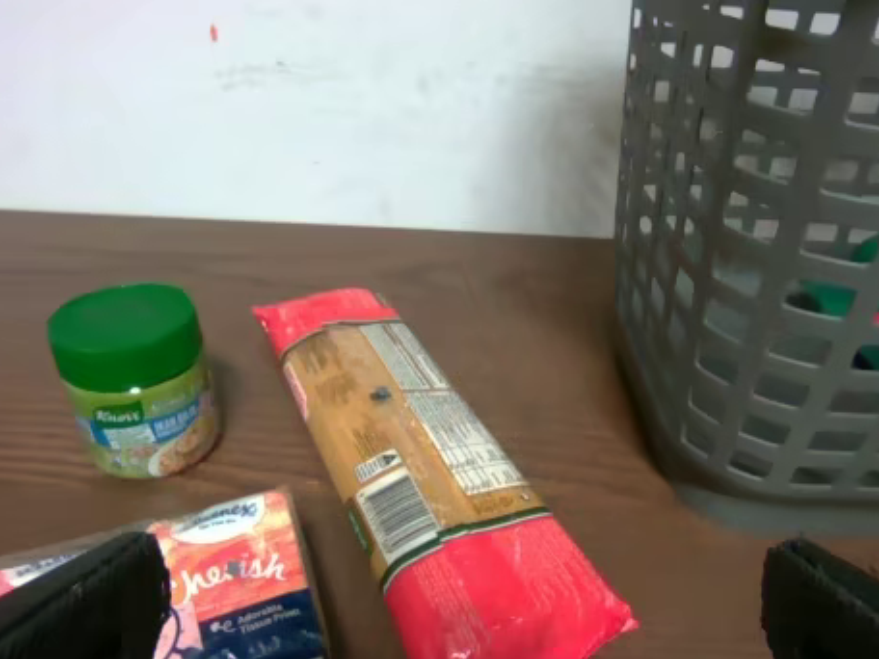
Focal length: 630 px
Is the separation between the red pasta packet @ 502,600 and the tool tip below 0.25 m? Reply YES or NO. YES
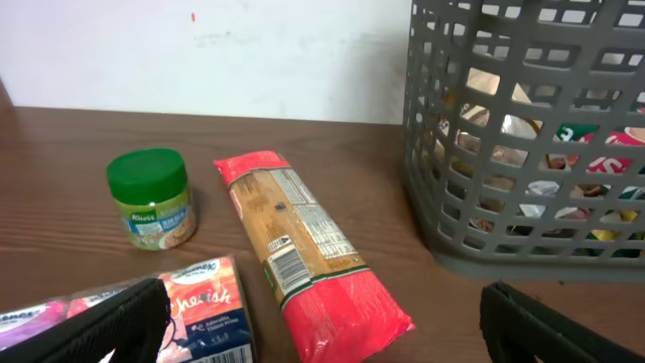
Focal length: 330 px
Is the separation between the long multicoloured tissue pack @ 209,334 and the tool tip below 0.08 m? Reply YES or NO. NO
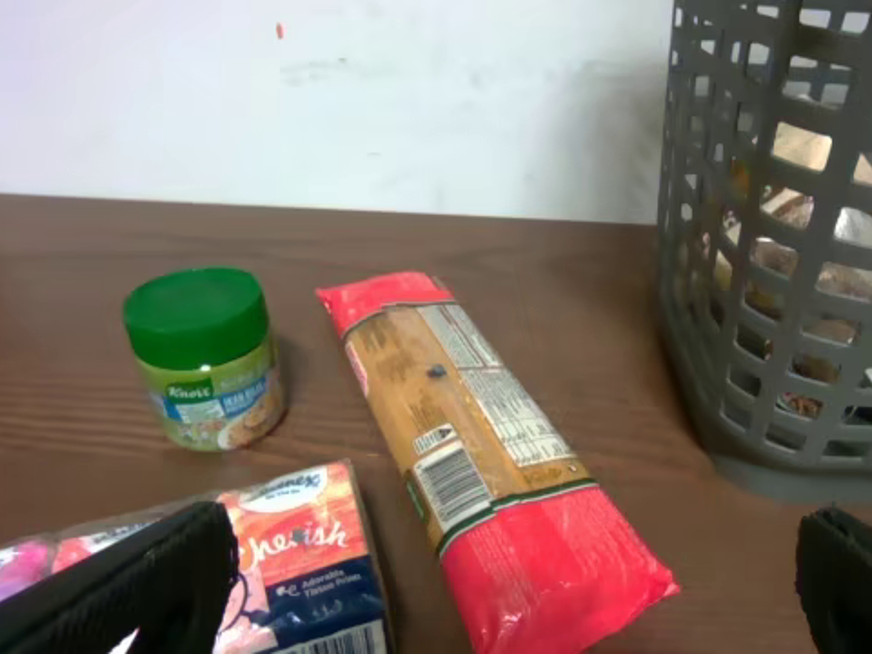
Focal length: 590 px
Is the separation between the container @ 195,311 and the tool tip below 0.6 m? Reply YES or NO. YES
